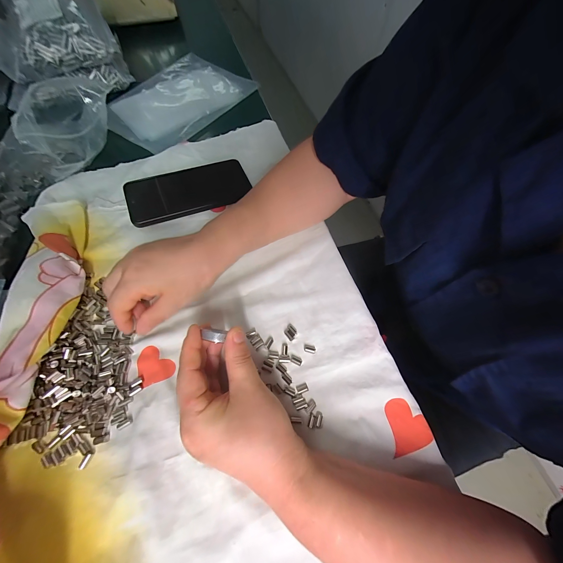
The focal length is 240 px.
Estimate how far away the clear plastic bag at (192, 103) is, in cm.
43.6
